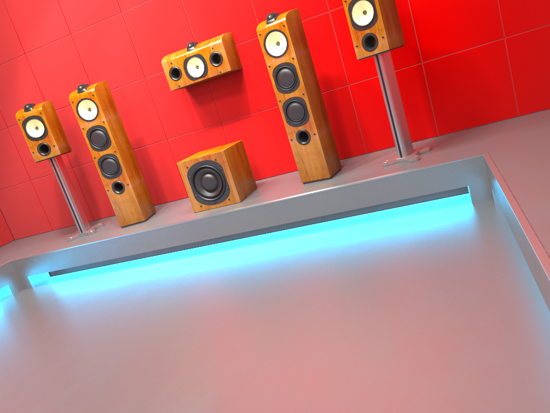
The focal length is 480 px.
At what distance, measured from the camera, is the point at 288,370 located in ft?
5.21

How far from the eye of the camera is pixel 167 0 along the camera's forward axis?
11.4ft

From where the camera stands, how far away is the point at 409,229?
2.46 metres

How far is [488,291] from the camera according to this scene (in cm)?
168

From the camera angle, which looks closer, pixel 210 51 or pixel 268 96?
pixel 210 51

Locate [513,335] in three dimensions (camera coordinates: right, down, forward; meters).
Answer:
(0.71, 0.38, 1.41)

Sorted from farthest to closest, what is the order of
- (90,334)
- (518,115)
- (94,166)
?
(94,166), (518,115), (90,334)

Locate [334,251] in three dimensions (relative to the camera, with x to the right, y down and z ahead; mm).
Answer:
(311, 235, 2493)

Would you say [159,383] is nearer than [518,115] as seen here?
Yes

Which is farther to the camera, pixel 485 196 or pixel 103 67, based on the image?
pixel 103 67

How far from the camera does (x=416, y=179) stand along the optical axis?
8.50 feet

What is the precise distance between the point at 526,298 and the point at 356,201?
125 cm

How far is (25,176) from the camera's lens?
4.36 meters

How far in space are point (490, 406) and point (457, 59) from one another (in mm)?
2454

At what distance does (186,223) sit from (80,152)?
1607mm

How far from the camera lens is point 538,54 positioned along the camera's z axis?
2.92 meters

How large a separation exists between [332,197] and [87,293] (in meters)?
1.71

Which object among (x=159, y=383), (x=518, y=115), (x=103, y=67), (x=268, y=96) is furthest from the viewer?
(x=103, y=67)

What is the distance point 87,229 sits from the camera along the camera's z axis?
3.78 m

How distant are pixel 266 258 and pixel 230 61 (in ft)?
4.73

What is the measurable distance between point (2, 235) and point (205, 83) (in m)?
2.58

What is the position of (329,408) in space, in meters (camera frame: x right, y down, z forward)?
(0.15, 0.57, 1.35)

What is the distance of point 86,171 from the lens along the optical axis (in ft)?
13.6
